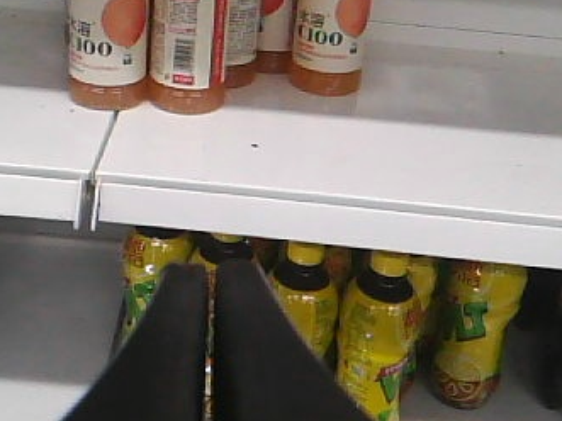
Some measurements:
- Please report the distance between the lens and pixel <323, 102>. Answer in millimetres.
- 724 mm.
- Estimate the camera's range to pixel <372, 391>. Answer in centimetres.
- 74.6 cm.
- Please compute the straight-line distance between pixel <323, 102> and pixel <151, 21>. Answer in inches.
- 6.5 in.
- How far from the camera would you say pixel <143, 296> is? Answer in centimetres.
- 77.1 cm.
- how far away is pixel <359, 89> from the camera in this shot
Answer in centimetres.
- 75.8 cm.
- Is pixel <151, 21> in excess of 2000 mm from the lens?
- No.
